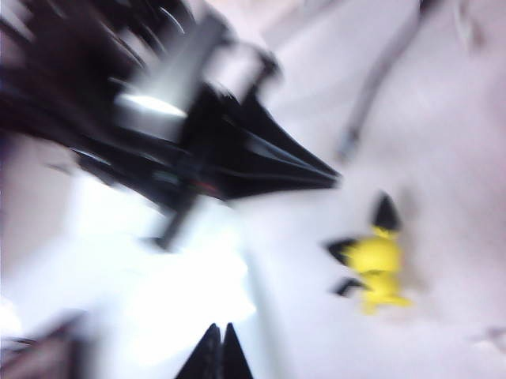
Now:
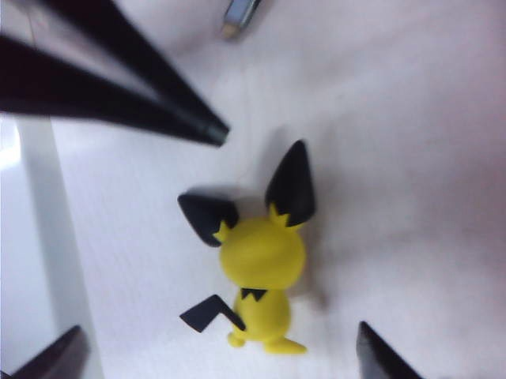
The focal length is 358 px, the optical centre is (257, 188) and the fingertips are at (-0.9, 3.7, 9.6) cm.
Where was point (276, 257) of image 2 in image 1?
[384, 253]
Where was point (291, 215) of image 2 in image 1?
[389, 230]
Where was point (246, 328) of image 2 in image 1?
[373, 290]
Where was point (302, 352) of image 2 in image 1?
[410, 306]
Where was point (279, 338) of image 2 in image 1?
[395, 294]
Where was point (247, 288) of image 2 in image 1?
[370, 271]
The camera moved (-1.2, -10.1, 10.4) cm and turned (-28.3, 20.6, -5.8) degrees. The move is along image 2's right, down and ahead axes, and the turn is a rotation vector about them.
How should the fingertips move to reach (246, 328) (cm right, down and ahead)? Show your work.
In image 1: (373, 290)
Lens distortion: small
Without the rotation = (373, 290) rotated by (28.3, -20.6, 5.8) degrees = (236, 111)
Parallax in y = 111 - 328 = -217 px
Pixels from centre = 111 - 188 = -77 px
Depth = (focal length * move down - pixels from centre * move ahead) / parallax = (358 * (-10.1) - (-77) * 10.4) / (-217) = (-3615.8 - (-800.8)) / (-217) = -2815 / (-217) = 13.0 cm
Right of the camera = (x - centre x) * depth / focal length = (246 - 257) * 13.0 / 358 = -0.4 cm
Down from the camera = (y - centre y) * depth / focal length = (328 - 188) * 13.0 / 358 = 5.1 cm
From the fingertips = (right, down, depth) - fingertips = (-0.4, 5.1, 13.0) - (-0.9, 3.7, 9.6) = (0.5, 1.4, 3.4) cm
Between the fingers? no
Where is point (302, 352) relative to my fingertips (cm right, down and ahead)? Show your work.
In image 1: (410, 306)
Lens distortion: small
Without the rotation = (410, 306) rotated by (28.3, -20.6, 5.8) degrees = (265, 128)
Parallax in y = 128 - 352 = -224 px
Pixels from centre = 128 - 188 = -60 px
Depth = (focal length * move down - pixels from centre * move ahead) / parallax = (358 * (-10.1) - (-60) * 10.4) / (-224) = (-3615.8 - (-624)) / (-224) = -2991.8 / (-224) = 13.4 cm
Right of the camera = (x - centre x) * depth / focal length = (302 - 257) * 13.4 / 358 = 1.7 cm
Down from the camera = (y - centre y) * depth / focal length = (352 - 188) * 13.4 / 358 = 6.1 cm
From the fingertips = (right, down, depth) - fingertips = (1.7, 6.1, 13.4) - (-0.9, 3.7, 9.6) = (2.6, 2.4, 3.8) cm
Between the fingers? no
